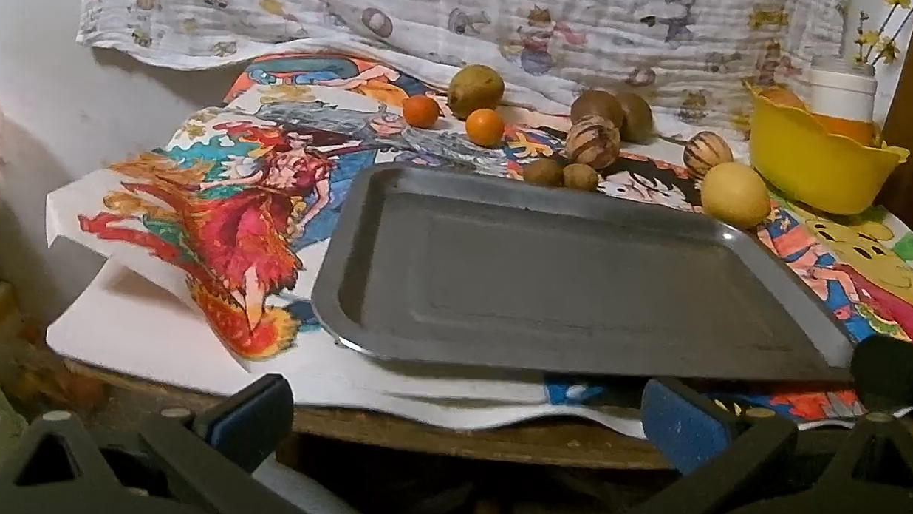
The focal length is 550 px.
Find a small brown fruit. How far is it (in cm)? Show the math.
Location: (587, 99)
Opposite edges: (572, 104), (623, 110)
Size in the image = √((623 - 572)² + (110 - 104)²) = 51 px
Physical size ≈ 5.5 cm
Depth = focal length · physical size / size in the image = 550 · 5.5 / 51 = 59.3 cm
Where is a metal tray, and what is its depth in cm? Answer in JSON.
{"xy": [439, 265], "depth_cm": 30.4}
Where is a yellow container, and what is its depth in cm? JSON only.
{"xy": [829, 172], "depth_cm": 48.4}
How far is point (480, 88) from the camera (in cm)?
52.5
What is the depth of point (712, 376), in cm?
22.8
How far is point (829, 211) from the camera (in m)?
0.517
